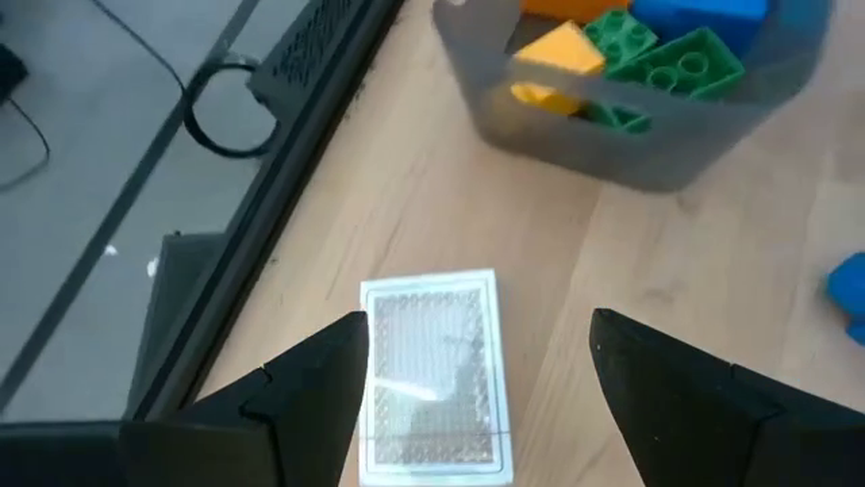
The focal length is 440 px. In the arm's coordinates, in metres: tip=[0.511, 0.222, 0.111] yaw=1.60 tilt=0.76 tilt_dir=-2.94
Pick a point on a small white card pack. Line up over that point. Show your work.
Small white card pack: at (435, 372)
Going straight down, the gripper lands at: (494, 368)
Error right in the image ≈ -0.025 m
Error up in the image ≈ -0.001 m
Image right, in the arm's axes = (cos(yaw), sin(yaw)) = (cos(1.60), sin(1.60)) = (-0.029, 1.000)
Image up, in the arm's axes = (-sin(yaw), cos(yaw)) = (-1.000, -0.029)
Move = error right × image right + error up × image up = -0.025 × (-0.029, 1.000) + (-0.001) × (-1.000, -0.029) = (0.002, -0.025) m
Target = tip + move = (0.511, 0.222) + (0.002, -0.025) = (0.513, 0.197) m
Length of the move = √(0.002² + (-0.025)²) = 0.025 m
Lined up before the move (within 0.02 m)? 0.025 ≥ 0.02, so no
